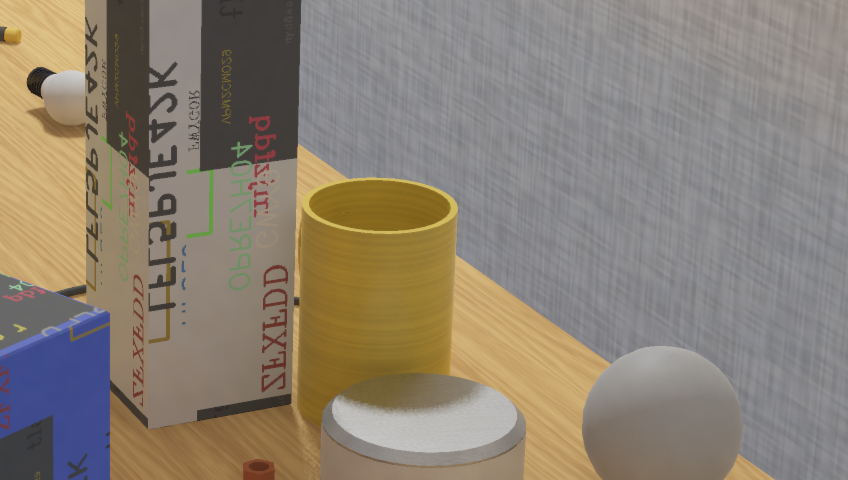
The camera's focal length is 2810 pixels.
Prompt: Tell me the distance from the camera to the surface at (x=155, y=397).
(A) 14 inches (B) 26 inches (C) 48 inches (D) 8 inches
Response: C

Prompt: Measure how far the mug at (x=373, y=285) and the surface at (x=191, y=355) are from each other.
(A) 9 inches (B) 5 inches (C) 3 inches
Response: C

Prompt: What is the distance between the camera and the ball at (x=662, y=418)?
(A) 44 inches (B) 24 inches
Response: A

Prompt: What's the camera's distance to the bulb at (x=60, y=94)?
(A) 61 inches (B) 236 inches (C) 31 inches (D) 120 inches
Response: A

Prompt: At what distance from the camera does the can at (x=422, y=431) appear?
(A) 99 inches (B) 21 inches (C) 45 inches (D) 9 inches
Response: C

